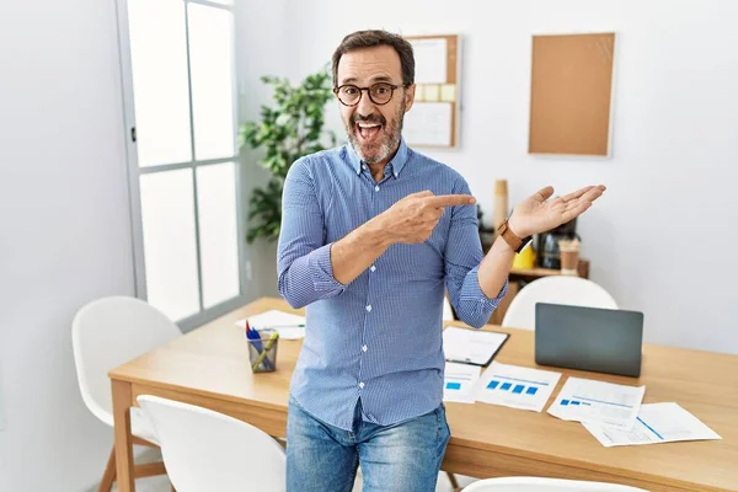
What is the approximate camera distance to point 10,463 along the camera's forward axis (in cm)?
250

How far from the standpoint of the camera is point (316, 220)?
1.63 m

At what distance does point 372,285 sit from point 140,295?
1.81 m

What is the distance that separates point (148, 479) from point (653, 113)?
2.96 meters

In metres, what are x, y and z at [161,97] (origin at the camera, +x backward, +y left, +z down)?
(-3.18, 0.95, -0.68)

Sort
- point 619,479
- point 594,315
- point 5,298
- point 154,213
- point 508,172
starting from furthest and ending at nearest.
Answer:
point 508,172, point 154,213, point 5,298, point 594,315, point 619,479

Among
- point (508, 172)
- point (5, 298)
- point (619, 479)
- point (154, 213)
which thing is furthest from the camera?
point (508, 172)

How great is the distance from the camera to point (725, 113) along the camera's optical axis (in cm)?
340

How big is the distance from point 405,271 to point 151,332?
1.52 m

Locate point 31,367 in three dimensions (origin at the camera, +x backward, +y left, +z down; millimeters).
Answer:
(-2557, 1239, 445)

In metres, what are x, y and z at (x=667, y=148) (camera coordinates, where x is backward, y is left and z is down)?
(-3.54, -1.52, -0.50)

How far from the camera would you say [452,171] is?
1.74 metres

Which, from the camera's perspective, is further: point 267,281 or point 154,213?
point 267,281

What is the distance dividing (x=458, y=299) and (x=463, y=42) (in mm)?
2574

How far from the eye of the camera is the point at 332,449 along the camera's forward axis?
161 cm

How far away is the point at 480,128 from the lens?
3912 mm

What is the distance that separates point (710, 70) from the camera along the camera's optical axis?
340 centimetres

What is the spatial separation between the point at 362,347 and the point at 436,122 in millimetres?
2586

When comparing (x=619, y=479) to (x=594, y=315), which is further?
(x=594, y=315)

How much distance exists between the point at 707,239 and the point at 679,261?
18 cm

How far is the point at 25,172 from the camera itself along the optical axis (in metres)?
2.46

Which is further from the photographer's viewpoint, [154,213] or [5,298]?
[154,213]

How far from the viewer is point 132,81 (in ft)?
9.68
